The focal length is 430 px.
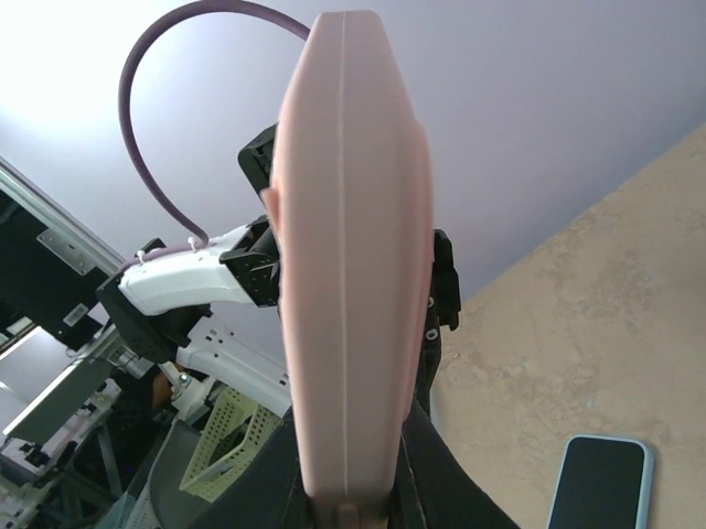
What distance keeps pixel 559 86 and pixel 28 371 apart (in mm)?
4202

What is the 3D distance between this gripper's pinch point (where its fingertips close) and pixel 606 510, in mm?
387

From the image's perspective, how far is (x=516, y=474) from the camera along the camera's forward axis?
1.507ft

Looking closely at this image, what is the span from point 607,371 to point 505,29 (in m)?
0.508

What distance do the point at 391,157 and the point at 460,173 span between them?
0.726m

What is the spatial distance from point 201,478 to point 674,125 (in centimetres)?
106.9

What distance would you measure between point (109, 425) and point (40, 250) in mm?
3107

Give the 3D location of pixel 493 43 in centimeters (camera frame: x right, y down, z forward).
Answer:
(21.5, -33.5, 65.6)

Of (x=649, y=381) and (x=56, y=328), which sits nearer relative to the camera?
(x=649, y=381)

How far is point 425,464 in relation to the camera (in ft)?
0.207

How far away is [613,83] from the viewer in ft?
2.213

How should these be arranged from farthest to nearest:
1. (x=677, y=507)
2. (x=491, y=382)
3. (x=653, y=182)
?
1. (x=653, y=182)
2. (x=491, y=382)
3. (x=677, y=507)

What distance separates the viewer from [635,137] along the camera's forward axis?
0.705m

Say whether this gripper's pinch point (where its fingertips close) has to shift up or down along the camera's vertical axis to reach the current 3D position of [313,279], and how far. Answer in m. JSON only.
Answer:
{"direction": "up", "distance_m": 0.031}

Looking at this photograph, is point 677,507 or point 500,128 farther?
point 500,128

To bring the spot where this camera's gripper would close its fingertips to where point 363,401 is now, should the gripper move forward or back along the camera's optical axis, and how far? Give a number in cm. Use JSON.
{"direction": "back", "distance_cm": 3.8}

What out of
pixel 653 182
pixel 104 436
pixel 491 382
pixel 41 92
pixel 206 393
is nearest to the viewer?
pixel 491 382

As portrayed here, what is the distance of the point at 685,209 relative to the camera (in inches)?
21.78

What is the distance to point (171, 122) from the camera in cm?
71.1

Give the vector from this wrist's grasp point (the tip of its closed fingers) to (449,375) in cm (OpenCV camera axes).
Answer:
(14.7, 14.1, 56.8)

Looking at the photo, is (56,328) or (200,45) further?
(56,328)

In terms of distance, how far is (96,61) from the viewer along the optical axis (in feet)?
2.210

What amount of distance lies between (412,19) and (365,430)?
27.86 inches

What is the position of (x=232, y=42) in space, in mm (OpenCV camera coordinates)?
(-186, -338, 659)

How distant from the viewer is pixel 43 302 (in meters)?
0.826

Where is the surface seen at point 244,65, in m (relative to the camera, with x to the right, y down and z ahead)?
(-0.170, -0.308, 0.672)

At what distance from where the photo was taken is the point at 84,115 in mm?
709
